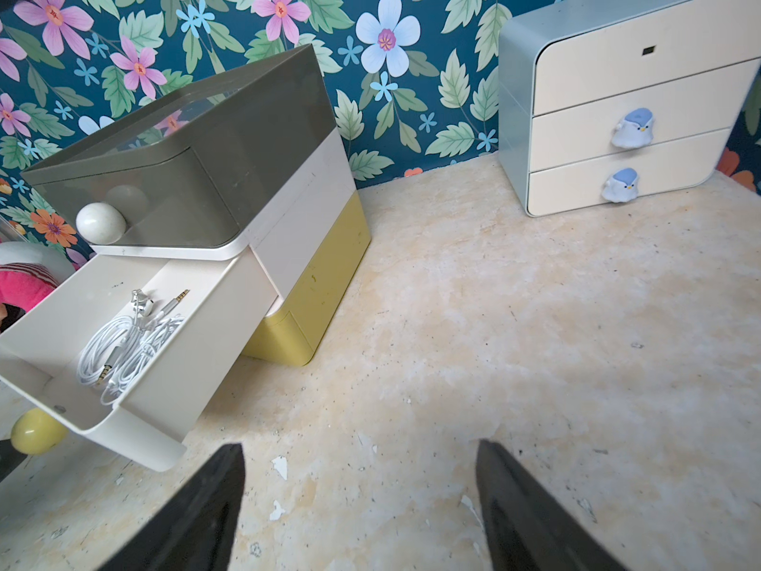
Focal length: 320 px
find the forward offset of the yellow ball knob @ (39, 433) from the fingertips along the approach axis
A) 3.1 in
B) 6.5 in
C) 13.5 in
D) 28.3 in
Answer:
A
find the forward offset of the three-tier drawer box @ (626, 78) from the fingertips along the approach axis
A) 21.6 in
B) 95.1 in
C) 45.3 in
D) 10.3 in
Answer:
D
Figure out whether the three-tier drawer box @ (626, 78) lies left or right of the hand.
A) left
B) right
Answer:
B
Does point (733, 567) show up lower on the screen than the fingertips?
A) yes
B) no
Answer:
A
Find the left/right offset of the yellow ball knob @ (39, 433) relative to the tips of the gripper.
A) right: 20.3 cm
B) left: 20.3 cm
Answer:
B
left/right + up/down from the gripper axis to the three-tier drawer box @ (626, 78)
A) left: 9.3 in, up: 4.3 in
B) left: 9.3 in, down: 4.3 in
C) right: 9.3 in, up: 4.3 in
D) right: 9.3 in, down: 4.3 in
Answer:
C
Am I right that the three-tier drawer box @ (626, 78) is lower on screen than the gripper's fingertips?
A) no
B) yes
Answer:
A
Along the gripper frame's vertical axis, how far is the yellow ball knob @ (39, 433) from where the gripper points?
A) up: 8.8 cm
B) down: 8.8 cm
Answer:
B
